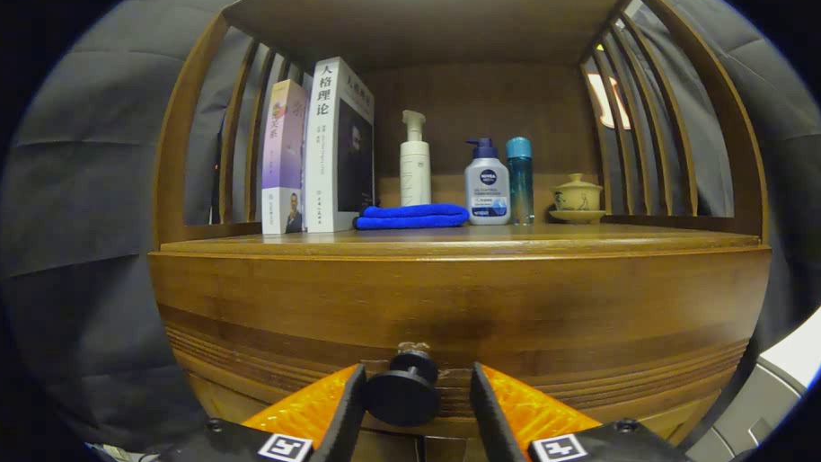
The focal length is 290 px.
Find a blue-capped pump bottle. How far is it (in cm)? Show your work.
Location: (488, 185)
Edge pixels: (465, 182), (509, 182)
Size in pixels = 509 − 465 = 44 px
Physical size ≈ 6.0 cm
Distance = focal length × physical size ÷ size in pixels = 290 × 6.0 ÷ 44 = 39.5 cm
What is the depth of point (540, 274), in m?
0.150
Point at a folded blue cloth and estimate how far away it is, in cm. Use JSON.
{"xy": [411, 216], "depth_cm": 35.2}
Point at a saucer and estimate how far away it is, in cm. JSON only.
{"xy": [577, 218], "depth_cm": 38.3}
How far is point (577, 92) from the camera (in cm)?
43.0
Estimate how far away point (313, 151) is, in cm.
31.2
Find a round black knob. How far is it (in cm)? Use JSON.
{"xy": [404, 392], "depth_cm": 12.6}
